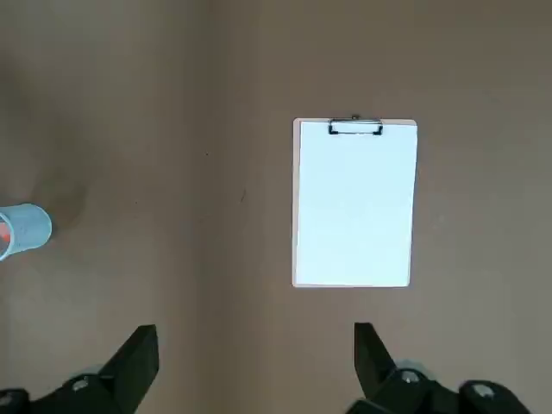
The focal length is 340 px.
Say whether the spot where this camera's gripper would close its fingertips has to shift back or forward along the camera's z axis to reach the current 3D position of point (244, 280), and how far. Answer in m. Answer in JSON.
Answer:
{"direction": "forward", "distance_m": 0.466}

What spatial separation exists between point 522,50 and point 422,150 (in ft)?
0.814

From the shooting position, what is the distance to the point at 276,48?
0.584 m

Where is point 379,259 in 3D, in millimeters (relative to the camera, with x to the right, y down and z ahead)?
(191, 94, 621)

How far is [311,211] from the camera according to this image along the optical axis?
0.611 m

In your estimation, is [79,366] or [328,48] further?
[79,366]

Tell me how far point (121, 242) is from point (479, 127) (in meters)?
0.689

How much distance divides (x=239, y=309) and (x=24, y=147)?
48.5cm

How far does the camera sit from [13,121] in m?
0.588

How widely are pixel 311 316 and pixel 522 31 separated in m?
0.637

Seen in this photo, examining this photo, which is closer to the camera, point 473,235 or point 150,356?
point 150,356

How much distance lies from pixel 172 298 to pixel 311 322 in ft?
0.866

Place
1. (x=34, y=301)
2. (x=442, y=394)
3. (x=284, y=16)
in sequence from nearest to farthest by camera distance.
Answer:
(x=442, y=394), (x=284, y=16), (x=34, y=301)

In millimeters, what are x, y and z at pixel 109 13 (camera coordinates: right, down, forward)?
(-290, -339, 574)

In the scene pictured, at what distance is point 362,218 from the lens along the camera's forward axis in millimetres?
614

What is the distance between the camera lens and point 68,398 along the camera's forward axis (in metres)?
0.090

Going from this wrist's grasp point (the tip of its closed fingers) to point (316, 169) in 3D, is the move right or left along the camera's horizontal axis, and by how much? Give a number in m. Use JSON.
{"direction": "right", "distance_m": 0.080}

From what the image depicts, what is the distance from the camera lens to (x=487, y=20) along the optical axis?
58.7 cm

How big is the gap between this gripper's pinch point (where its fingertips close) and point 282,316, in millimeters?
496

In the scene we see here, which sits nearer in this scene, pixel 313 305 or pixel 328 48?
pixel 328 48

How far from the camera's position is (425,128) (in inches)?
23.67

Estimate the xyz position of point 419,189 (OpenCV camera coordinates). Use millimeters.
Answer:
(261, -35, 611)

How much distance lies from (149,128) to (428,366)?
2.259ft

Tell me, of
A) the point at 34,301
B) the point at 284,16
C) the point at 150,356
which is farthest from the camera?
the point at 34,301

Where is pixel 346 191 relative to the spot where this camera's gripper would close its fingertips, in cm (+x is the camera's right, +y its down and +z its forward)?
(13.4, -8.6, 45.3)

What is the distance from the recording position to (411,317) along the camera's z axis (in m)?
0.633

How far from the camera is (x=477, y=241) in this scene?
2.040 feet
